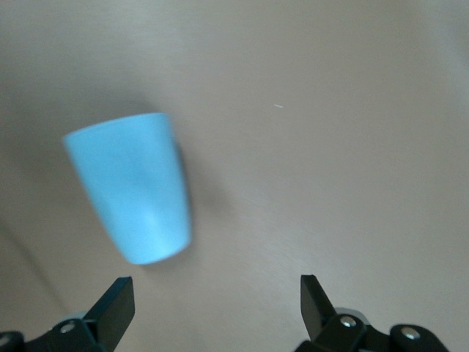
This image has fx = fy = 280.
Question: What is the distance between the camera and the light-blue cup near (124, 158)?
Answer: 19.3 cm.

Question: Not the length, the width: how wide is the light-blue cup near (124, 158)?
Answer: 7.0 cm.

